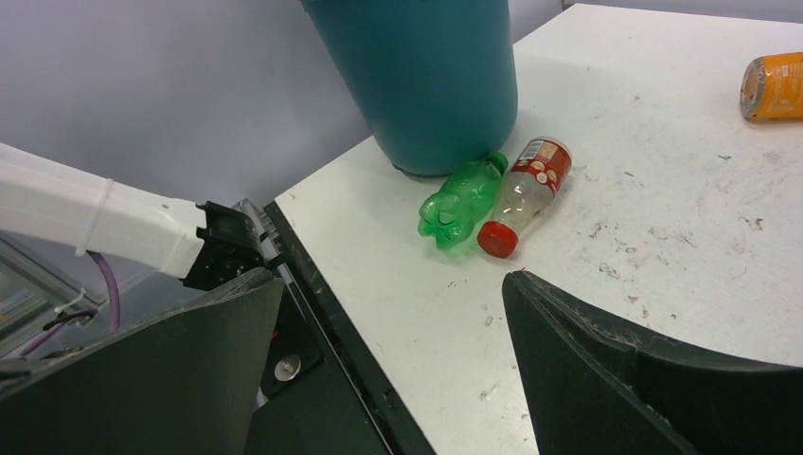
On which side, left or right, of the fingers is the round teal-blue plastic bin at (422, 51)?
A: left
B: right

B

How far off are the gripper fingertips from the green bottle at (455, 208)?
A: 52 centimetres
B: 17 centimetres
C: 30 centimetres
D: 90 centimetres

C

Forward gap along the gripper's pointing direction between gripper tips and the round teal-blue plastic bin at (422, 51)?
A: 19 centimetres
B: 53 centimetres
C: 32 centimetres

C

